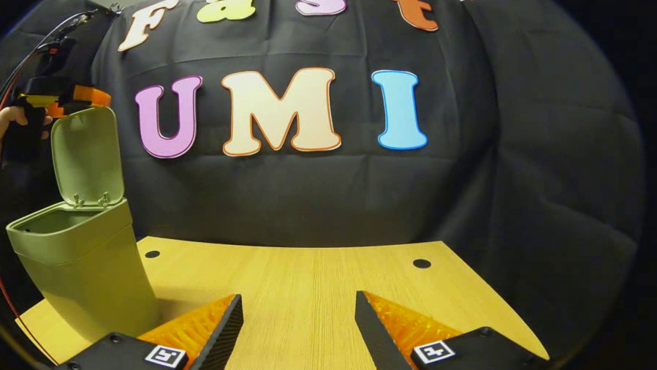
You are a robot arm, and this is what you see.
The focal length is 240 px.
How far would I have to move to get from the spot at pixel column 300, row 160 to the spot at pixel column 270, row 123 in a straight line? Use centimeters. Estimated: 16.2 centimeters.
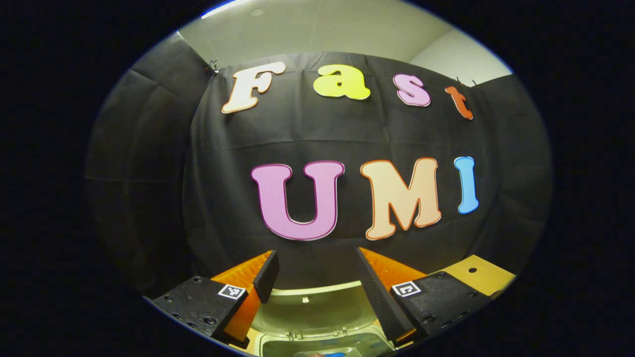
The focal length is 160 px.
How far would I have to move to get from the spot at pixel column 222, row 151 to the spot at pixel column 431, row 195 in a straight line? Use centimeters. Estimated: 81.3 centimeters.
